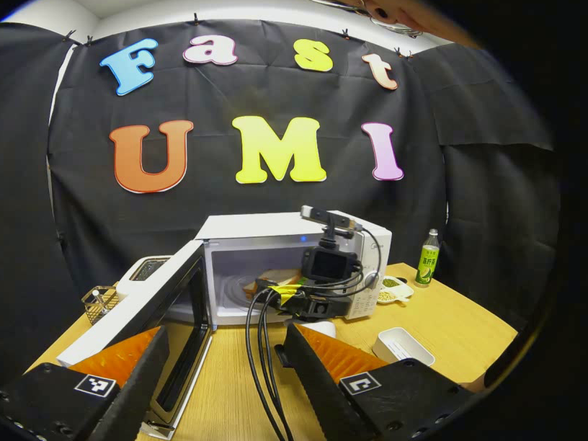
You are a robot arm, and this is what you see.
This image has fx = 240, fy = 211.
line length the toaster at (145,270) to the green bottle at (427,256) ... 29 inches.
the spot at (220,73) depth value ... 27 inches.
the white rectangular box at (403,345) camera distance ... 14 inches.
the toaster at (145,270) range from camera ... 15 inches.
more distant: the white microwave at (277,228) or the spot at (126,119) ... The spot at (126,119).
